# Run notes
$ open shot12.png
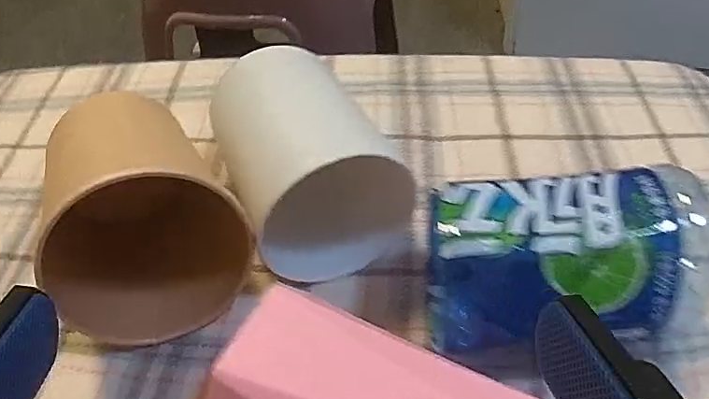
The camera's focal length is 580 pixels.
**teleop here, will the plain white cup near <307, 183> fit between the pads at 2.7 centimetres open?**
no

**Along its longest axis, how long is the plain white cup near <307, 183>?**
approximately 11.6 centimetres

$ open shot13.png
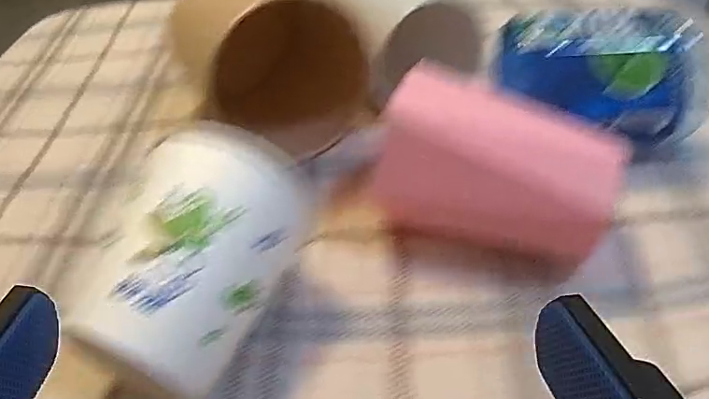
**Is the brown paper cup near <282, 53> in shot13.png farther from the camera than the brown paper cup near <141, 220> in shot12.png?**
yes

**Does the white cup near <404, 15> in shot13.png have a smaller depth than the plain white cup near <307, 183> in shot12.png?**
no

